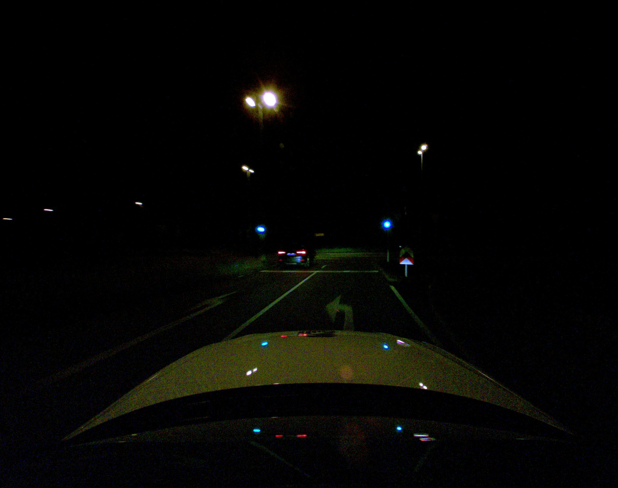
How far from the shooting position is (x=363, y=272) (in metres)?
11.5

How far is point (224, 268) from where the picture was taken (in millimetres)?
9903

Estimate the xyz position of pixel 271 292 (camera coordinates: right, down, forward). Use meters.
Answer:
(-1.27, 1.52, 7.10)

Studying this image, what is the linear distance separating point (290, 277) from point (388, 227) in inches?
1283

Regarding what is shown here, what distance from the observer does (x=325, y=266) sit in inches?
562

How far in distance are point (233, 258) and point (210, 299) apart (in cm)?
524

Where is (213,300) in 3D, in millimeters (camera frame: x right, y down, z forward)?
(-2612, 1512, 6076)

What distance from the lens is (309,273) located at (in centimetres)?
1145

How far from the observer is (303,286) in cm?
821

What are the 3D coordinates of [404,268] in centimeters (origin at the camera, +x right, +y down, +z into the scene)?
(456, 130, 1163)

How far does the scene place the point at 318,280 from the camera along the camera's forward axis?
31.1ft

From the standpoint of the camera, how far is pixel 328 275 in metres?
10.9

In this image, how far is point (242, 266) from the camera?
1096cm

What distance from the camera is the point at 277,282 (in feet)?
29.1

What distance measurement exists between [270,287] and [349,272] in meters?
4.75
